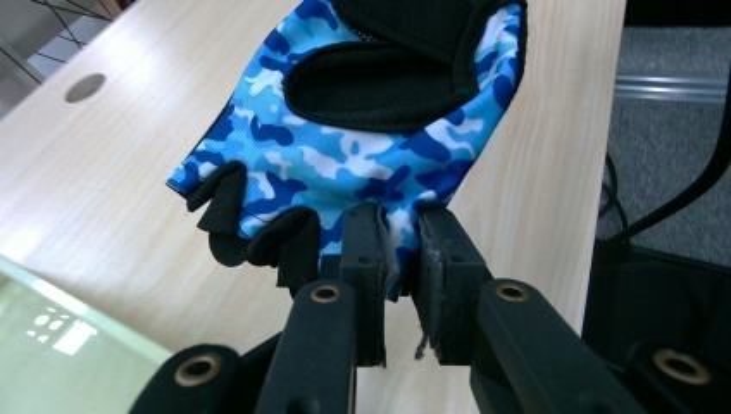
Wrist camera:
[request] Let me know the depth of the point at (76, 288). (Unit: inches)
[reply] 10.2 in
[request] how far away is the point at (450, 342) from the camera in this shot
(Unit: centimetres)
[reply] 7.5 cm
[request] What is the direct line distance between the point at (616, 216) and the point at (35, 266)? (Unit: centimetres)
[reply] 106.8 cm
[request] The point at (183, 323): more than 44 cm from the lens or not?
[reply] no
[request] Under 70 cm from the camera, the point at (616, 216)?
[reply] no
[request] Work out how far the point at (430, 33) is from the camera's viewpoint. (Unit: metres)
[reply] 0.103 m
